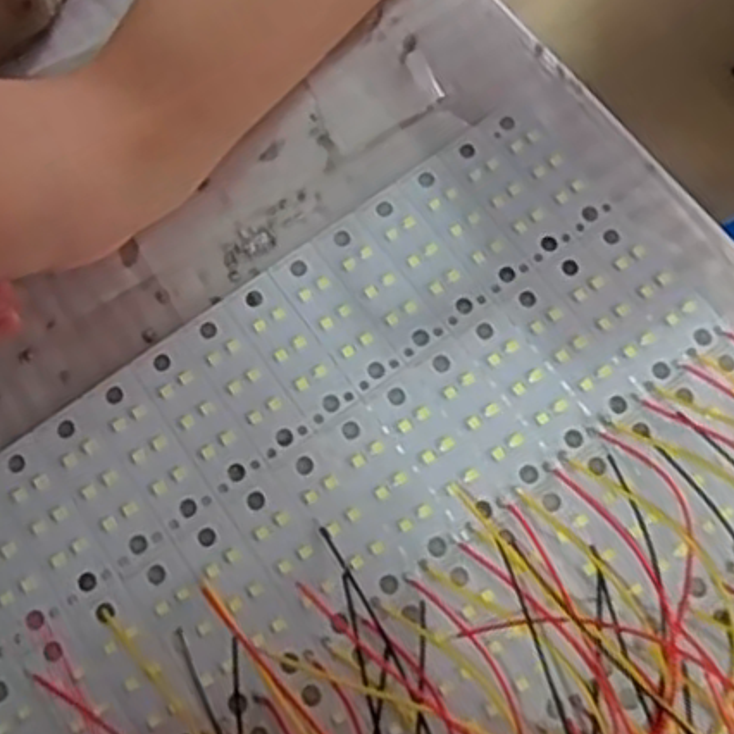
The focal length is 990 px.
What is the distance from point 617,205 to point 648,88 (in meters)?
0.21

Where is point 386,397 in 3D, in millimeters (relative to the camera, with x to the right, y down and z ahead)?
(5, 7, 284)

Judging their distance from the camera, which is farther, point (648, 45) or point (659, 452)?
point (648, 45)

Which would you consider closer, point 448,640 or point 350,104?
point 448,640

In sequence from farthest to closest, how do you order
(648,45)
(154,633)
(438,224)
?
1. (648,45)
2. (438,224)
3. (154,633)

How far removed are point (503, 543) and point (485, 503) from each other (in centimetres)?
1.1

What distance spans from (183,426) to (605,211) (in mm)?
139

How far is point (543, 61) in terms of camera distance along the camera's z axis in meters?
0.31

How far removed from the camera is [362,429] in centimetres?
28.2

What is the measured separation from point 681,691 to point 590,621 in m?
0.03

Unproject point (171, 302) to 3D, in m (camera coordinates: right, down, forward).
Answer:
(-0.057, -0.019, 0.285)

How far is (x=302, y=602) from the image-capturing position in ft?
0.89

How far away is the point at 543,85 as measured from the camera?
1.018 ft

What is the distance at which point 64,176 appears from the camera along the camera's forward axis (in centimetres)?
22.4

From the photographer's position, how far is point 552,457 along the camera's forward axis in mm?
285

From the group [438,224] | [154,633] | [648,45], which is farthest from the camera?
[648,45]

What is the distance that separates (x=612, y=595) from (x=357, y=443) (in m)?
0.07

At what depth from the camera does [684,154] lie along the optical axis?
50.1 cm

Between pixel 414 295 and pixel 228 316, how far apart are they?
2.14 inches

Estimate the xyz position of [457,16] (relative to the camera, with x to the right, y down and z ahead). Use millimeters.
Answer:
(30, -115, 314)

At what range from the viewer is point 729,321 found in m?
0.30

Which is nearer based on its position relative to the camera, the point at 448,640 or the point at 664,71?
the point at 448,640

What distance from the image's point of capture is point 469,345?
0.29 m
